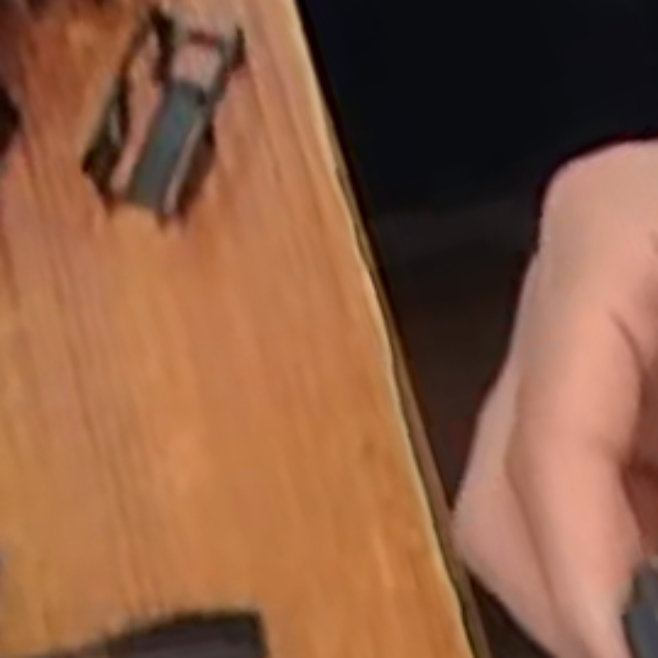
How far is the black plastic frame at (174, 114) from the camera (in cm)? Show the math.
Edges: (198, 20), (126, 206)
Real span ≈ 3.7 cm
Span in the image = √((198 - 126)² + (206 - 20)²) = 199 px
Focal length ≈ 1730 px
Distance from the camera = focal length × real span / span in the image = 1730 × 3.7 / 199 = 32.2 cm
